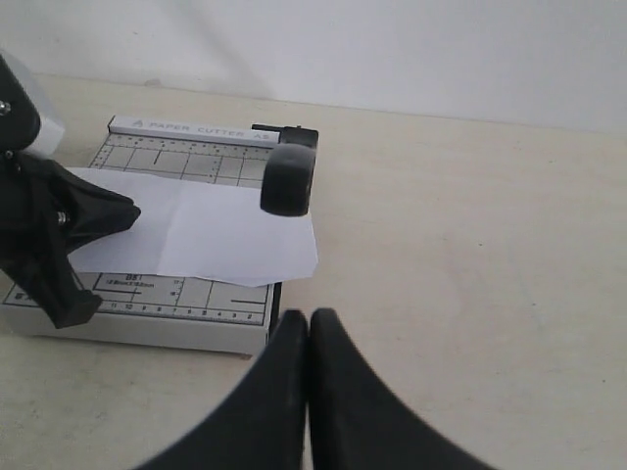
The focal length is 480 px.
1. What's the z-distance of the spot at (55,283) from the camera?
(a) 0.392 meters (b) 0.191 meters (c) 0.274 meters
c
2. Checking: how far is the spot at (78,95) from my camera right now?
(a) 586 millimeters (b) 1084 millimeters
a
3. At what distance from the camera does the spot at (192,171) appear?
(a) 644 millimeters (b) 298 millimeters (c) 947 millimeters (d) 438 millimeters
d
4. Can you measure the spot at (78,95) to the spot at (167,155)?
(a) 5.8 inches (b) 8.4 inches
b
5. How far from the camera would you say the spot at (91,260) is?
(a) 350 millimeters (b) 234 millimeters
a
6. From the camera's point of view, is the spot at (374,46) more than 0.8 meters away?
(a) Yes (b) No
b
